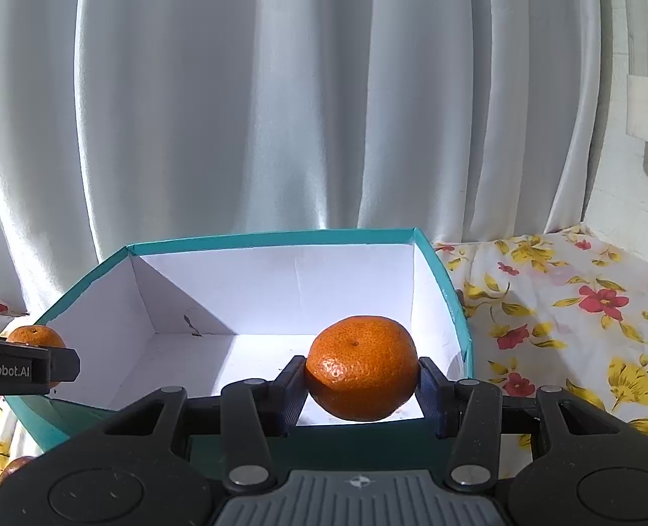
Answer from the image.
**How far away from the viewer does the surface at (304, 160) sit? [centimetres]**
42.5cm from the camera.

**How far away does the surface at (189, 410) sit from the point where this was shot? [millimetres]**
86mm from the camera.

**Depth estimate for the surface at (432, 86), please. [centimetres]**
39.4cm or so.

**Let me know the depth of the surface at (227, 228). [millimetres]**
Approximately 460mm.

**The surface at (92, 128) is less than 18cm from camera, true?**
No

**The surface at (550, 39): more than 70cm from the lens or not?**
No

